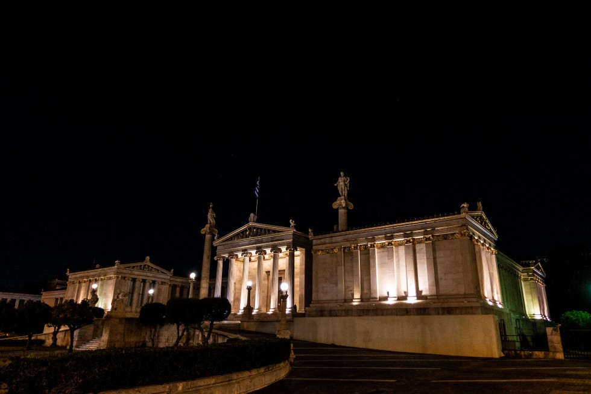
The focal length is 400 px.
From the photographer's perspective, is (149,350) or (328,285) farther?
(328,285)

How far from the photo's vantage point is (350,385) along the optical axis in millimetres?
14828

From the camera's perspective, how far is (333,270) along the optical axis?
39781 millimetres

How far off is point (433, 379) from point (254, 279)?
34.1 metres

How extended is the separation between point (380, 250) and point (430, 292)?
6.00 m

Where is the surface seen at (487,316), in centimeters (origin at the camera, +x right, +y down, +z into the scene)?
(1373, 856, 2850)

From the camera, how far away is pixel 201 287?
3922cm

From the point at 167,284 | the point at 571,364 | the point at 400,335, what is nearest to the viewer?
the point at 571,364

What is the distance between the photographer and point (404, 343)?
3088 cm

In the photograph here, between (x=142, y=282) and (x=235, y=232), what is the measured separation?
29219mm

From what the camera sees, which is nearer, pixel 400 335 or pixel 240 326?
pixel 400 335

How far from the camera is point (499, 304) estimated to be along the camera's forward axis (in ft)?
120

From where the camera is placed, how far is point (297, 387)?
14625 mm

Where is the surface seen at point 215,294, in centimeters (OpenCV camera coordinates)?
(-908, 1107, 4531)

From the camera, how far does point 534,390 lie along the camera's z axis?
1345cm

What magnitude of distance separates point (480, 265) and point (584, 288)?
35.6 m

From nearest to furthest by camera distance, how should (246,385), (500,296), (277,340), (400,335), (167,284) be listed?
(246,385), (277,340), (400,335), (500,296), (167,284)

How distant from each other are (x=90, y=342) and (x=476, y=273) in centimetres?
3366

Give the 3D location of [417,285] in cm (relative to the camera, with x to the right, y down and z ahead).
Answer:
(1057, 770, 3450)

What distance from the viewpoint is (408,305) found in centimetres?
3372

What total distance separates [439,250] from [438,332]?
721cm

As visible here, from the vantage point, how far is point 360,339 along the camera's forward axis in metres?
32.8
